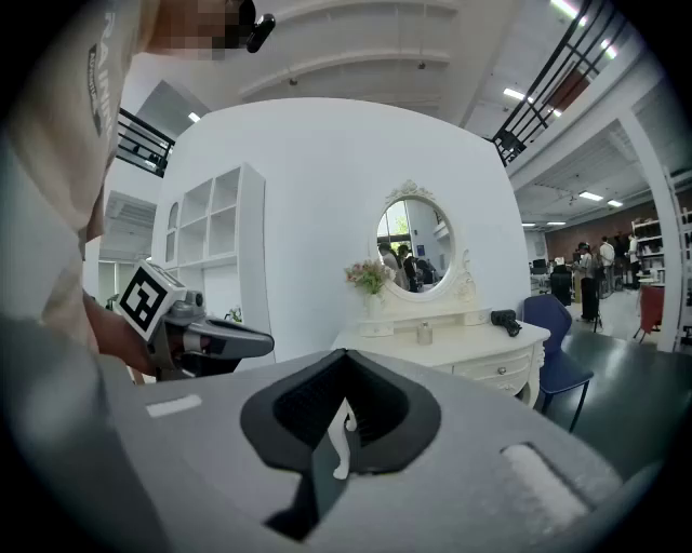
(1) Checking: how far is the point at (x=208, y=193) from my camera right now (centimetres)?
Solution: 97.7
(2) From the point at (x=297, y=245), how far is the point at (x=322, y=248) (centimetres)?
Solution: 17.9
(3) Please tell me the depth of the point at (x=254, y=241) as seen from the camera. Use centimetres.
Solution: 100.3
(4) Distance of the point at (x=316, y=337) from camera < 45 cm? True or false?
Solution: false
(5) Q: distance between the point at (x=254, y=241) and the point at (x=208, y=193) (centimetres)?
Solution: 61.8
